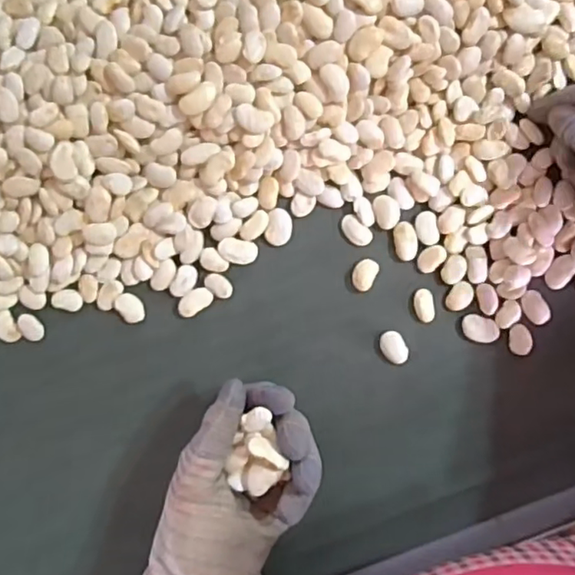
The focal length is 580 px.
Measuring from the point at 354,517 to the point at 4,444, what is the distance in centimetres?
26.4

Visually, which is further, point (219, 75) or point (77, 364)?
point (77, 364)

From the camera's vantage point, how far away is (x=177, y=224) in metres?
0.422

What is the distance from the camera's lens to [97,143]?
410mm

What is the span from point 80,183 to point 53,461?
0.686ft

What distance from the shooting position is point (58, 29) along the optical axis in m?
0.405

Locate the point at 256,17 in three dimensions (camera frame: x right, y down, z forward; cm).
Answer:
(-2.2, -19.4, 39.1)

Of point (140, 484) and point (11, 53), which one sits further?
point (140, 484)

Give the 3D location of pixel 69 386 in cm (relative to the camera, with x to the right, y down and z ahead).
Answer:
(-16.3, 7.1, 44.8)

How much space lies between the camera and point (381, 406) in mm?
441

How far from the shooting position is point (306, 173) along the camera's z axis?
42.5 cm

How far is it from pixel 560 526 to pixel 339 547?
0.150 meters

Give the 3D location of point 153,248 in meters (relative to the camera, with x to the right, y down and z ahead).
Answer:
(-0.099, -0.031, 0.428)

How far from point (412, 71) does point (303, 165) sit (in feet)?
0.357

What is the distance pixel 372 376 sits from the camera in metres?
0.440

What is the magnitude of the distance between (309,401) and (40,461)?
0.678 ft

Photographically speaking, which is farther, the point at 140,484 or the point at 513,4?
the point at 140,484

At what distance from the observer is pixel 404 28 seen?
40.2 centimetres

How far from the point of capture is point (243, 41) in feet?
1.275

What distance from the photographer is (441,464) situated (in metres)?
0.444

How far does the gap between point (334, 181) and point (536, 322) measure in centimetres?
18.5
